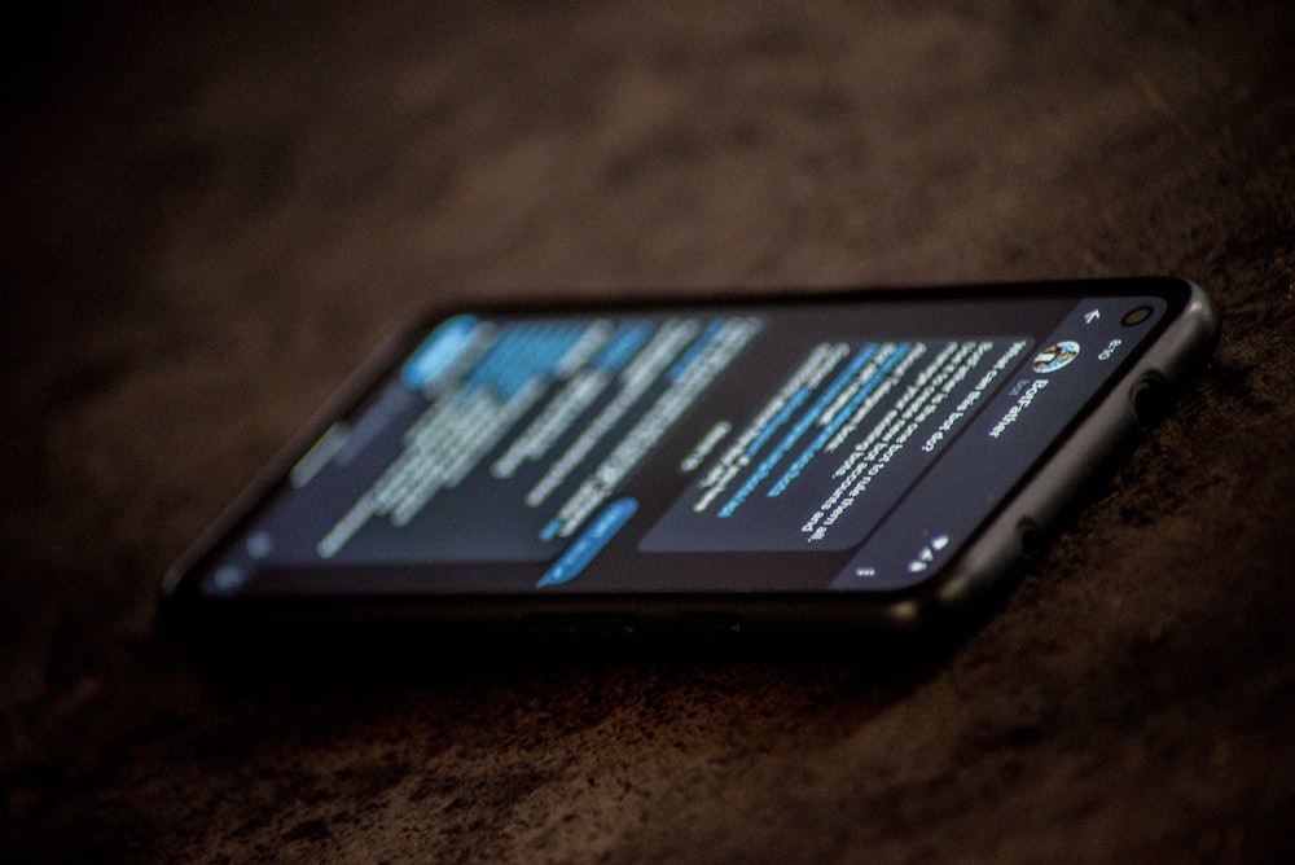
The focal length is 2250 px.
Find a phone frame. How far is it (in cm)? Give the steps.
Position in the image: (745, 611)
Endpoints: (162, 604), (1211, 347)
Apparent span = √((1211 - 162)² + (604 - 347)²) = 1080 px
Real span ≈ 15.0 cm
Distance = focal length · real span / apparent span = 2250 · 15.0 / 1080 = 31.2 cm
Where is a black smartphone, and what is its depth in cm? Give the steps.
Position in the image: (699, 464)
Endpoints: (171, 572), (1204, 355)
Apparent span = √((1204 - 171)² + (572 - 355)²) = 1056 px
Real span ≈ 15.6 cm
Distance = focal length · real span / apparent span = 2250 · 15.6 / 1056 = 33.2 cm
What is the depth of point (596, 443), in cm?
34.6
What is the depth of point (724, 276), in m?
0.406
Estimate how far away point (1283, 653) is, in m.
0.280
